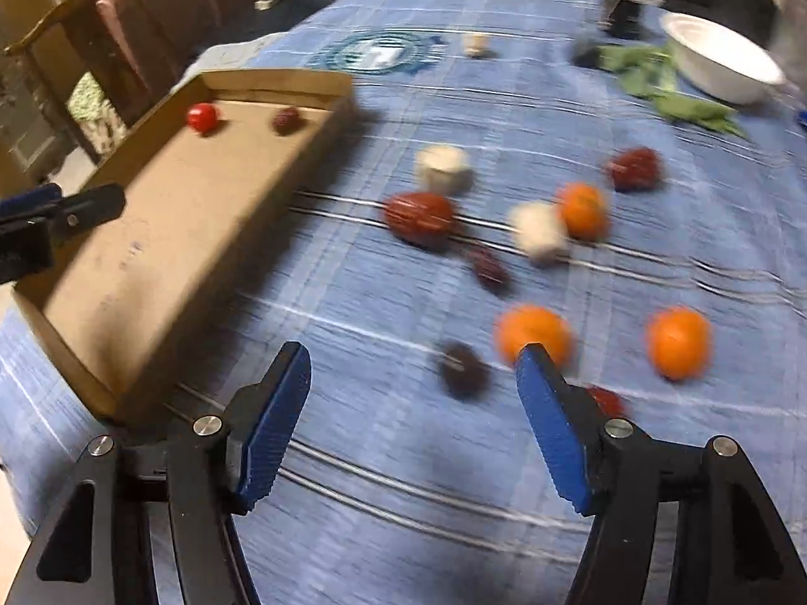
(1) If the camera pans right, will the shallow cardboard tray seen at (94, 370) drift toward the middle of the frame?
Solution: no
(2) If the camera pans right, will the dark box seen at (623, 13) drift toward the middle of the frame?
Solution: yes
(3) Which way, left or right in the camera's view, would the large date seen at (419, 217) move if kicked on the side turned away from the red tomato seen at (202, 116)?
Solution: left
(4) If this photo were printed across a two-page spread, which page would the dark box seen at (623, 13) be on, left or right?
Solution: right
